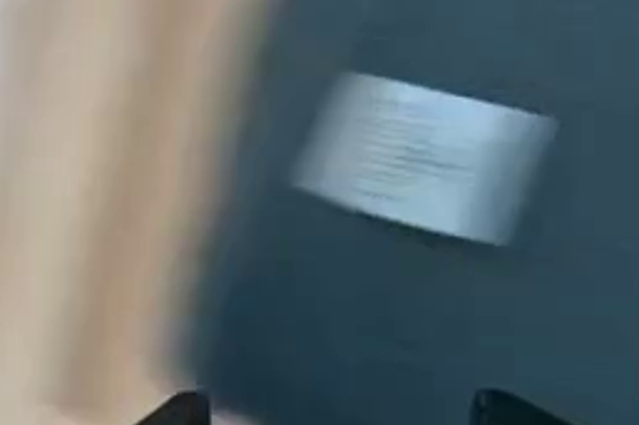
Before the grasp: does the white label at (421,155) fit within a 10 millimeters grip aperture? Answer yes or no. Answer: No
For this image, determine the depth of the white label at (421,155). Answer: The white label at (421,155) sits about 16 centimeters away.
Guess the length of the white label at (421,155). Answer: 5 centimeters.
